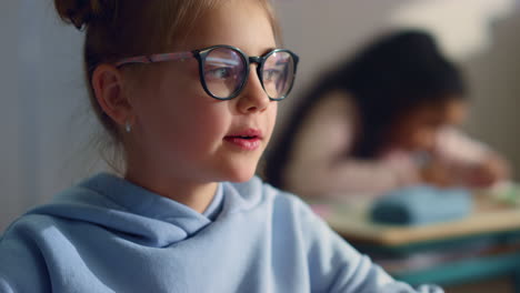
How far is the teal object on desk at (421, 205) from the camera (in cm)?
163.0
